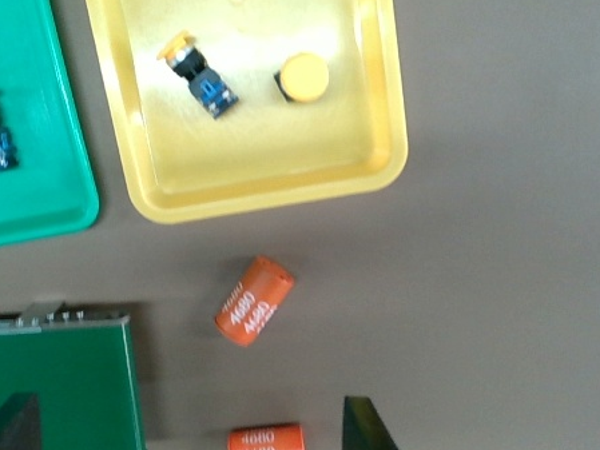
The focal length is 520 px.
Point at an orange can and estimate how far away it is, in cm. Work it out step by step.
Pixel: (263, 286)
Opposite edges: (227, 337), (278, 266)
Apparent size = √((278 − 227)² + (337 − 266)²) = 87 px
Actual size ≈ 8.7 cm
Distance = focal length × actual size / apparent size = 520 × 8.7 / 87 = 52.0 cm
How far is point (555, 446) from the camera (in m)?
0.561
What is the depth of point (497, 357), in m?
0.540
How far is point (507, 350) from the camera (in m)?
0.538
